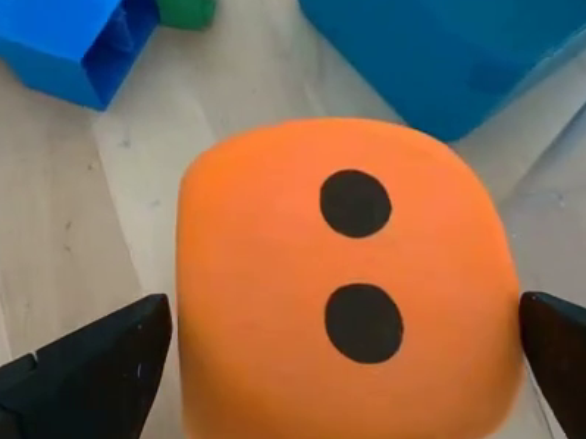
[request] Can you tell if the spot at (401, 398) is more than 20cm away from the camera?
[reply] nope
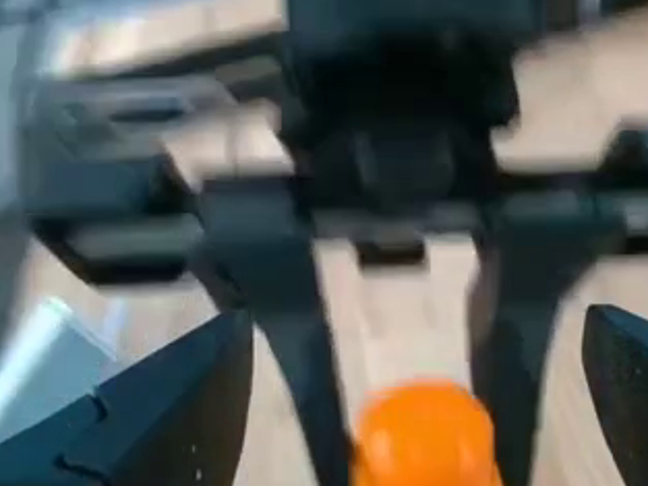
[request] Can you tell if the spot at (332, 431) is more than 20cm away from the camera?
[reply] nope
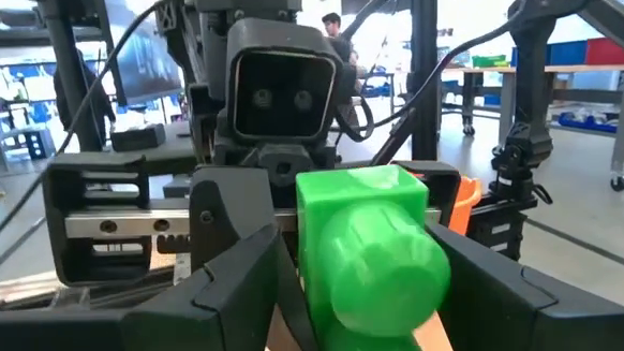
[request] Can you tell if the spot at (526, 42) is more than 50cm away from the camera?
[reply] yep
